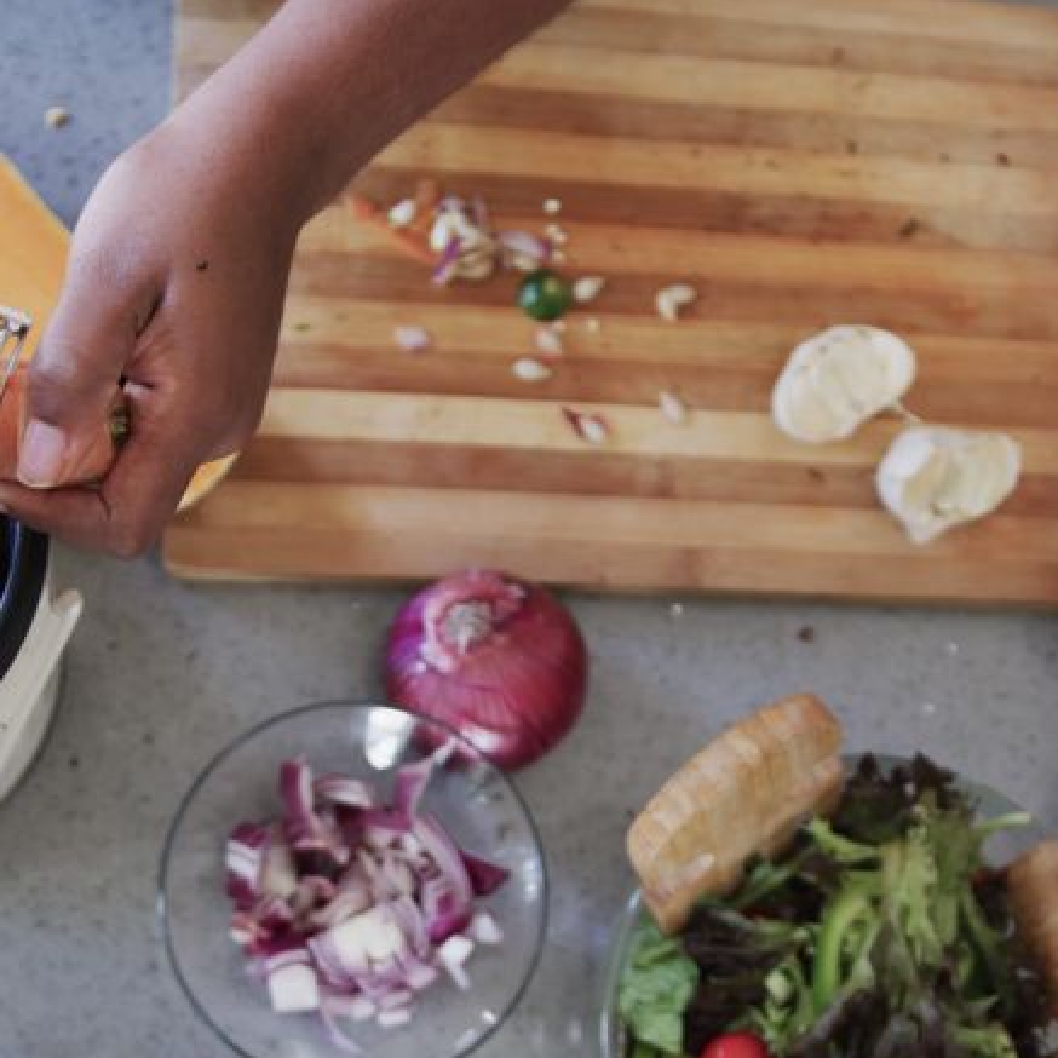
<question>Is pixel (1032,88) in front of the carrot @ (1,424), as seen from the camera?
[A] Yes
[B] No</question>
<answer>B</answer>
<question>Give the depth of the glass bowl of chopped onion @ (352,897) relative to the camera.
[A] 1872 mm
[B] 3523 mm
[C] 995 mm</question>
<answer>C</answer>
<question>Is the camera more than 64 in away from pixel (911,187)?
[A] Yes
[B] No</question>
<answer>B</answer>
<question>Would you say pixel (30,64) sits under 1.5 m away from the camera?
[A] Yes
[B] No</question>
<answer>A</answer>
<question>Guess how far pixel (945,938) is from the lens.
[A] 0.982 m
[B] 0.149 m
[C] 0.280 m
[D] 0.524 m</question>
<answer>A</answer>
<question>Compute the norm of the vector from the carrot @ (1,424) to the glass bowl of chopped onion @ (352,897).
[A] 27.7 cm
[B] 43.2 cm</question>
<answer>A</answer>
